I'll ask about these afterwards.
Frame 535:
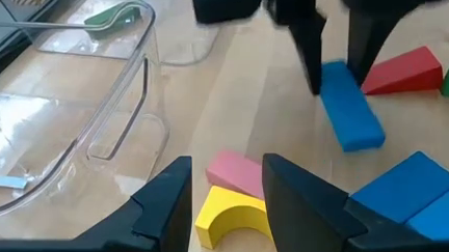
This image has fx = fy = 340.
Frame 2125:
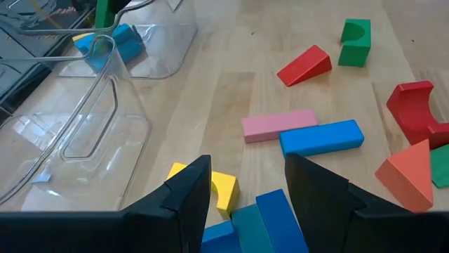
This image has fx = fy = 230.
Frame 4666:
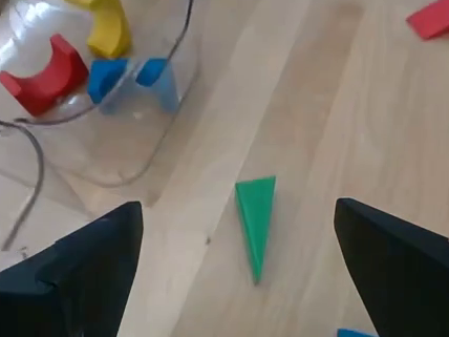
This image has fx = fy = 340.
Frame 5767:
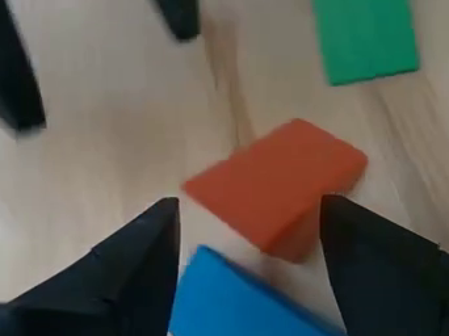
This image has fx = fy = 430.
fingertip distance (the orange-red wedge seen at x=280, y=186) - 21 mm.
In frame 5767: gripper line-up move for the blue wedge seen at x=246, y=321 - Left: 0 mm; down: 29 mm.
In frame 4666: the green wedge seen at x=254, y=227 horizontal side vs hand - Right.
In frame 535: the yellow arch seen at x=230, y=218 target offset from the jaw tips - Right: 11 mm; down: 73 mm; forward: 76 mm.
